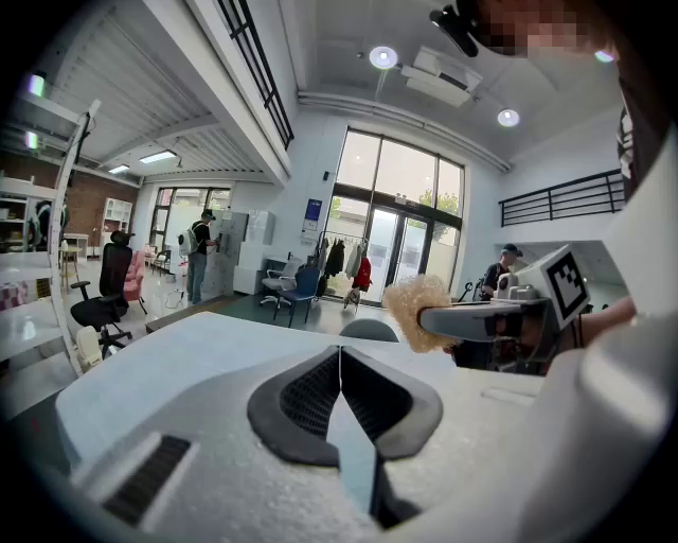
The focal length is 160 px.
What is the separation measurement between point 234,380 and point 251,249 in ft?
10.081

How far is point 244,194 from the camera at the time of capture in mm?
3335

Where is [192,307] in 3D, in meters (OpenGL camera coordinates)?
(-2.547, -0.690, -2.156)

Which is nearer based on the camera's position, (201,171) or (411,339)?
(411,339)

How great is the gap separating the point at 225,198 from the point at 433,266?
5.871 metres

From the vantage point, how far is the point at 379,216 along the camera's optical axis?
3.812 metres

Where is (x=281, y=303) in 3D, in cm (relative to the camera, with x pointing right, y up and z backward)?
(-104.2, -65.8, -275.0)

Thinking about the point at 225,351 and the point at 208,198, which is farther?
the point at 208,198

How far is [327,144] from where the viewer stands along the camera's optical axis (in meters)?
3.391

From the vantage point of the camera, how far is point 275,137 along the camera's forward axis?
2147 mm

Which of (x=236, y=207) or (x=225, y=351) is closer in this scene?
(x=225, y=351)

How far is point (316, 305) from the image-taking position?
3281 millimetres

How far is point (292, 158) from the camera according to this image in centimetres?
335.1

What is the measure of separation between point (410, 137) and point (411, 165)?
2.832ft

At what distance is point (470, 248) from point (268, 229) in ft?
16.823

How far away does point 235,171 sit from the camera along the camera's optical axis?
3194 millimetres

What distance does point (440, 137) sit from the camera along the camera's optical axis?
3326mm
